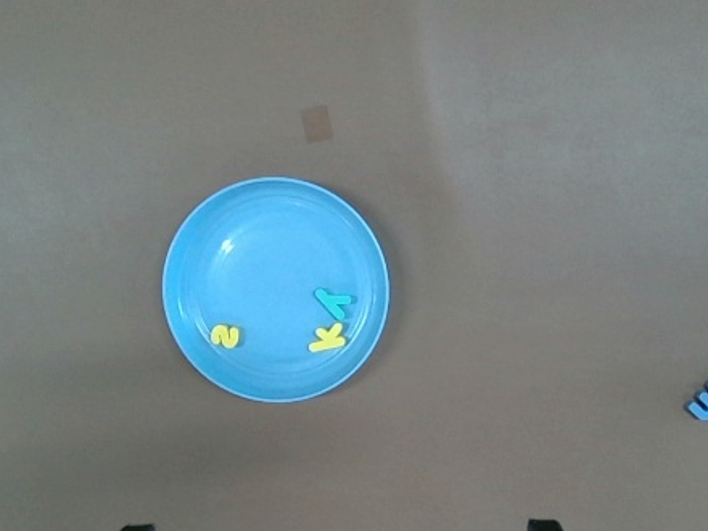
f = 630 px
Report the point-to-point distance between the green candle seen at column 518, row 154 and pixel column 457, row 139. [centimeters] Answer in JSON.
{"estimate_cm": null}
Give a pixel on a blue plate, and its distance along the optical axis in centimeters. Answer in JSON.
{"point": [211, 251], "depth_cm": 56.7}
